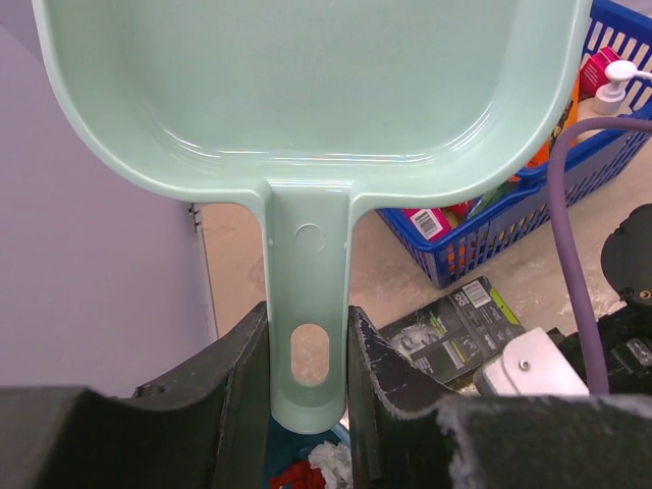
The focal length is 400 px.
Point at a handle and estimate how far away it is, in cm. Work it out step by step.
Pixel: (307, 229)
Opposite edges: (268, 310), (346, 310)
Apparent size = 346 - 268 = 78 px
True size ~ 2.5 cm
Depth = focal length * true size / apparent size = 400 * 2.5 / 78 = 12.8 cm
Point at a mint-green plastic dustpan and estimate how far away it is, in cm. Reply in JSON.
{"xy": [313, 114], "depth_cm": 13.1}
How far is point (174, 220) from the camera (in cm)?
72.6
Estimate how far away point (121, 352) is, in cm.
45.5
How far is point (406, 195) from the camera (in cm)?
11.1
